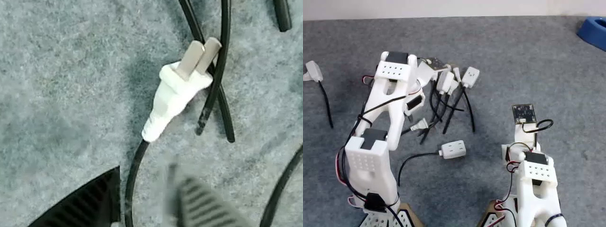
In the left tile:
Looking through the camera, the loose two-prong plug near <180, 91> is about fourteen centimetres away.
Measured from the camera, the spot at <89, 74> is fourteen centimetres away.
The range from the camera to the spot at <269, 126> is seventeen centimetres.
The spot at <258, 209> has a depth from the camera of twenty centimetres.
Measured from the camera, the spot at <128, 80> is fifteen centimetres away.
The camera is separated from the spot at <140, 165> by seventeen centimetres.
